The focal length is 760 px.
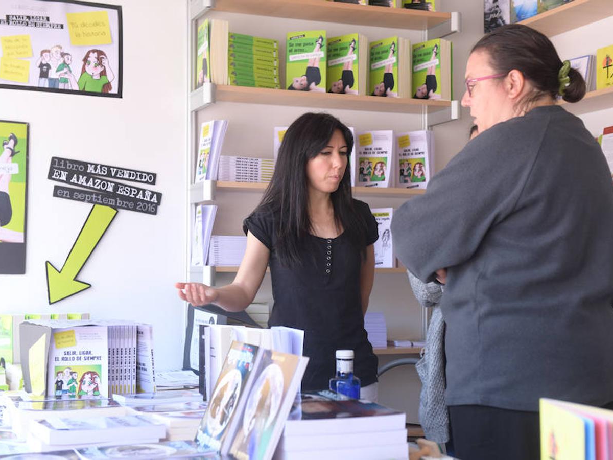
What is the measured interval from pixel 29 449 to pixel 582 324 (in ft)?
3.64

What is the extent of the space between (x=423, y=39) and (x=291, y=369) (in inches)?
113

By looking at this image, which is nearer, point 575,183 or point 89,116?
point 575,183

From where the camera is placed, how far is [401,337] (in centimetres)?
371

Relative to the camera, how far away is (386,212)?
3.45 m

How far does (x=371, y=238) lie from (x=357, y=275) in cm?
18

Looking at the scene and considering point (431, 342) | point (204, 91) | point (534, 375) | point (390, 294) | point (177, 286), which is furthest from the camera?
point (390, 294)

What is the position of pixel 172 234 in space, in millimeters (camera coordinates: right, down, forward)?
(-587, 21, 3327)

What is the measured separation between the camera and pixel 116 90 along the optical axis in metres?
3.27

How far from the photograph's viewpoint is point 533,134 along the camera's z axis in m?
1.52

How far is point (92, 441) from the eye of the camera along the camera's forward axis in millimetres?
1450

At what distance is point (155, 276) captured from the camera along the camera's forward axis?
3288mm

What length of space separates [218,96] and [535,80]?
75.4 inches

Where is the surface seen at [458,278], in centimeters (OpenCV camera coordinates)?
(32, 10, 159)

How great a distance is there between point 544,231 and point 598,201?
0.15 meters

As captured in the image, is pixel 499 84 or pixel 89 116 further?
pixel 89 116

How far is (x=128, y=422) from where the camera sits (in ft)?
5.00

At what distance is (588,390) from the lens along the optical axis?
58.1 inches

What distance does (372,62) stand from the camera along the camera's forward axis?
3634 mm

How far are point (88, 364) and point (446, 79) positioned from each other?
7.40ft

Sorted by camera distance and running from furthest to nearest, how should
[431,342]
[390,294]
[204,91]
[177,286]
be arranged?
[390,294]
[204,91]
[431,342]
[177,286]

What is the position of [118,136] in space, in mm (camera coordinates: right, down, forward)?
(-811, -404, 3262)

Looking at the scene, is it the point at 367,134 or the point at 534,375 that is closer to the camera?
the point at 534,375
